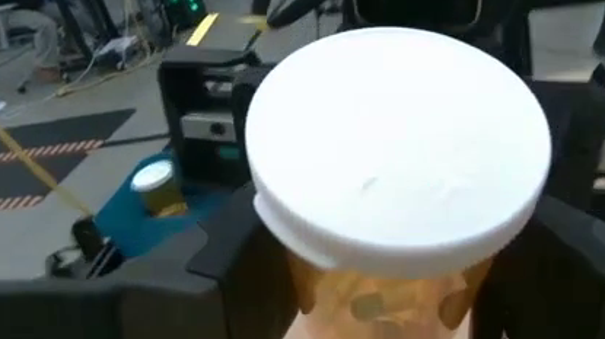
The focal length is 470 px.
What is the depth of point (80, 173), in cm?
258.2
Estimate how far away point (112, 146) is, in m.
2.808
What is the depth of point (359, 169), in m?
0.065
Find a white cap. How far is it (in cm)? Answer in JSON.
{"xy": [400, 133], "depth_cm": 7.0}
